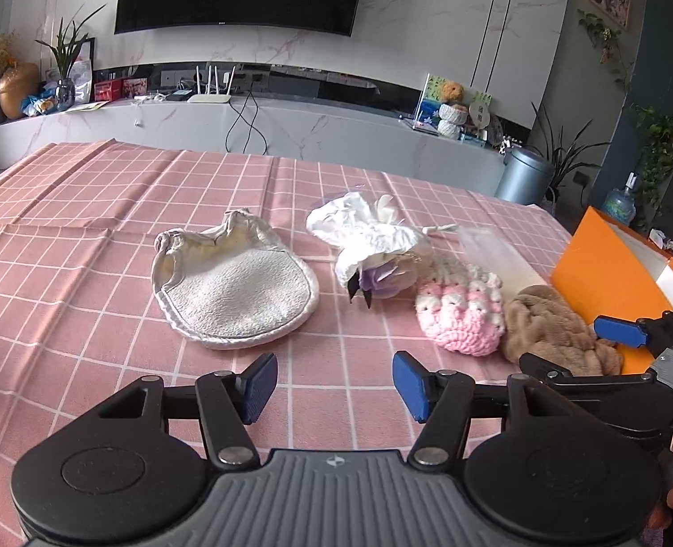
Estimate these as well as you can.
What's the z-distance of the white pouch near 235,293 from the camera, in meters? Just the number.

0.246

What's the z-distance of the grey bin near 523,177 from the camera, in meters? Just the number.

1.346

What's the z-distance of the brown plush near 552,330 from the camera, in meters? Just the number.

0.215

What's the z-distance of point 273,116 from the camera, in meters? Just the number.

1.317

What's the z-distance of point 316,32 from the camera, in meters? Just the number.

1.283

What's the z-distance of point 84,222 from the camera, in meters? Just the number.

0.291

